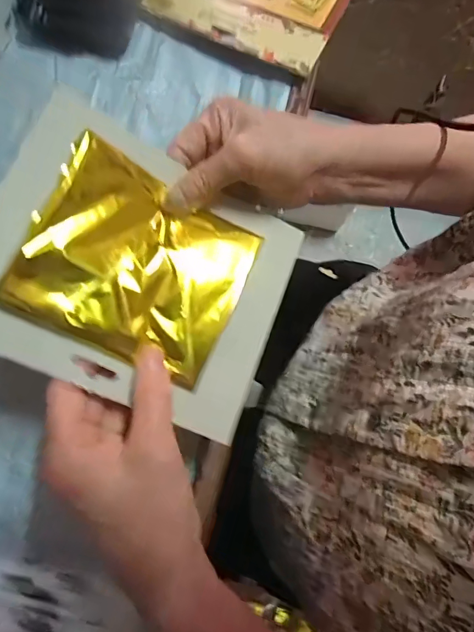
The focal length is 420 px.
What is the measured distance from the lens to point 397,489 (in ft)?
0.77

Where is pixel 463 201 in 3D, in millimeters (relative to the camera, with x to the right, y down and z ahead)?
(192, -97, 356)

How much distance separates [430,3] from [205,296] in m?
0.83

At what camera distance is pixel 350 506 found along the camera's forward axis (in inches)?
10.45

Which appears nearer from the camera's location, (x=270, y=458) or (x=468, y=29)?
(x=270, y=458)

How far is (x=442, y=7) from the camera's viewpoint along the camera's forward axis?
0.77m

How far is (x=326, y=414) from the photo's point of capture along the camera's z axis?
0.34m

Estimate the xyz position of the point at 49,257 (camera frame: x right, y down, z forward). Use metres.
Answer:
(-0.111, -0.035, 0.248)

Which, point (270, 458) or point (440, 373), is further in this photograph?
point (270, 458)

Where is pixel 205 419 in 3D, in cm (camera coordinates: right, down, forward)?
(-2.1, 6.7, 27.6)

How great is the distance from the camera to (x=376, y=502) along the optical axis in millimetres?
242

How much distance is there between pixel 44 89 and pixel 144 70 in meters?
0.10

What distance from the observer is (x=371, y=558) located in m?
0.23

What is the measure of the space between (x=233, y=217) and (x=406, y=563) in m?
0.23

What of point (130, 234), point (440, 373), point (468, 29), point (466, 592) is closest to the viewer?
point (466, 592)

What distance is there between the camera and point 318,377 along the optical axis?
0.38 meters

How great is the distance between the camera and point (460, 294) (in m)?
0.26

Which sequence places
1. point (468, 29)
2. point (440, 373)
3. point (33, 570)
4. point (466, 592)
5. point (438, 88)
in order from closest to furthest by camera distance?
point (466, 592), point (440, 373), point (33, 570), point (468, 29), point (438, 88)

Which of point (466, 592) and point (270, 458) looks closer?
point (466, 592)

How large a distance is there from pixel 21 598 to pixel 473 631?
11.68 inches

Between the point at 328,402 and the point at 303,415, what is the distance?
0.101 feet

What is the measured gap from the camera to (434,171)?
12.61 inches

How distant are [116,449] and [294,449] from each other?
0.18m
